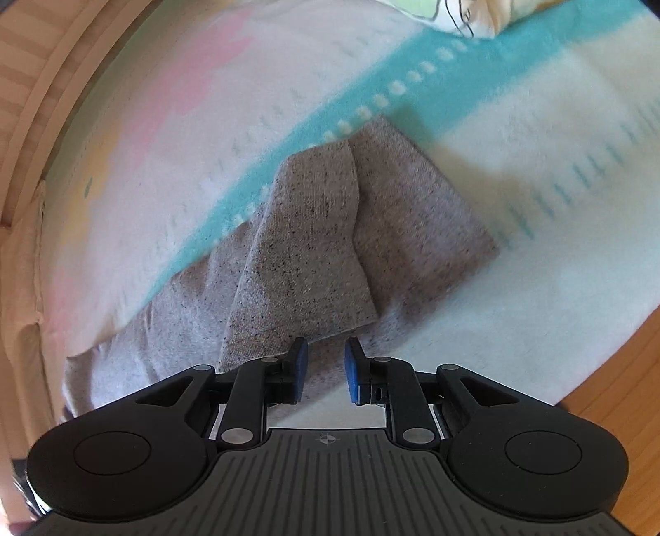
Q: Can you tell how far the spot at pixel 374,196 is from the camera?
A: around 0.197 m
Q: How far from the camera would you say the pants located at 330,235 is?
A: around 0.196 m
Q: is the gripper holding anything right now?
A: nothing, its jaws are open and empty
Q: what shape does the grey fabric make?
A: it's a long strip that folds over into a bent, angled shape at one end.
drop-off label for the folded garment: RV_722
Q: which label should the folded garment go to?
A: RV_722
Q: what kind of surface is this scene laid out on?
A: a white sheet with pastel patterns
